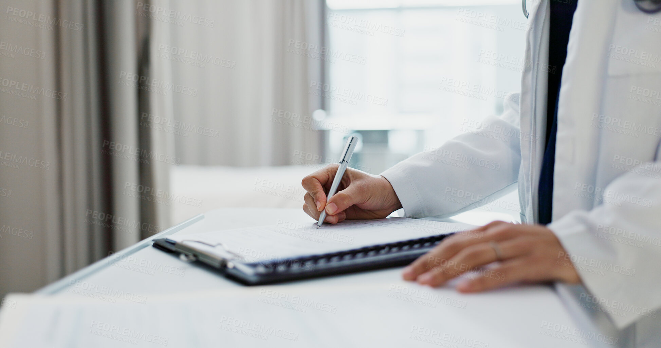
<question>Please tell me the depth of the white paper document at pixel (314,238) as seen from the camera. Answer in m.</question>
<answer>About 0.48 meters.</answer>
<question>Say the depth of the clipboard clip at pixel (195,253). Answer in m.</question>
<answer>About 0.42 meters.</answer>
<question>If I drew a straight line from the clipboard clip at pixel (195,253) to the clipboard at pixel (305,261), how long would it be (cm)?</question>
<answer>About 10 centimeters.</answer>
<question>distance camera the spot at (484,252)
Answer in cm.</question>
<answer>About 38 centimeters.</answer>
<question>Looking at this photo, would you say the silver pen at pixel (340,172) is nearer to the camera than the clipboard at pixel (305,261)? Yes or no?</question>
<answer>No.</answer>
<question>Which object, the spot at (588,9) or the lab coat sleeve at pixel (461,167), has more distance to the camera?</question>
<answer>The lab coat sleeve at pixel (461,167).</answer>
